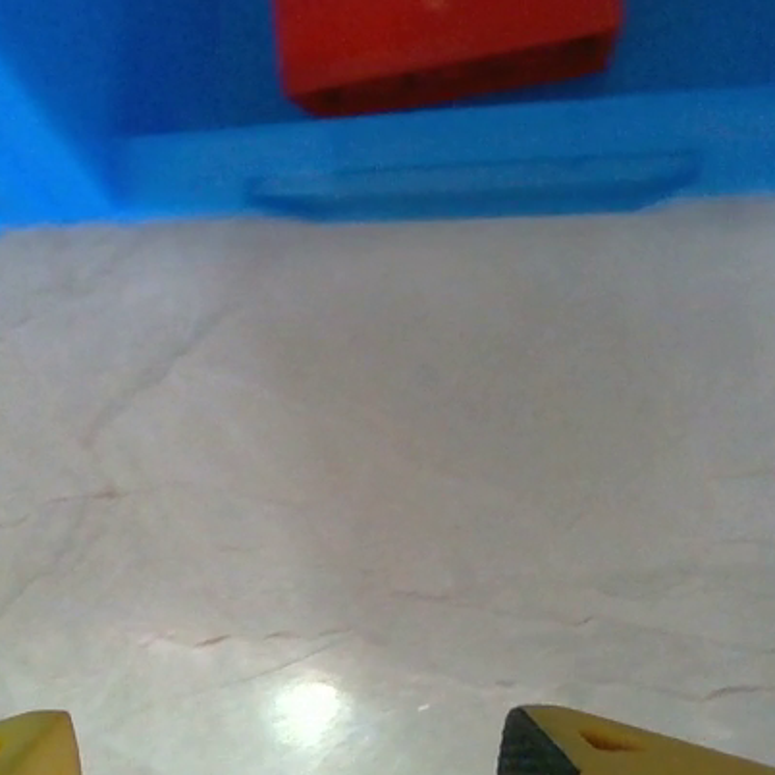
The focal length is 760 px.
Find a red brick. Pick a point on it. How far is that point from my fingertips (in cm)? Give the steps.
Where the fingertips would meet: pixel (290, 751), depth ≈ 9.3 cm
Red brick: pixel (442, 41), depth ≈ 14.1 cm
Forward = object depth - fingertip depth = 14.1 - 9.3 = 4.8 cm
Right of the fingertips ≈ 2.9 cm
Down from the fingertips ≈ -11.4 cm
Distance = sqrt(forward^2 + right^2 + down^2) = sqrt(4.8^2 + 2.9^2 + (-11.4)^2) = 12.7 cm
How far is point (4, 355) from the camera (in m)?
0.230
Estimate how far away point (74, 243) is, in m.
0.214
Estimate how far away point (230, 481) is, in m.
0.216
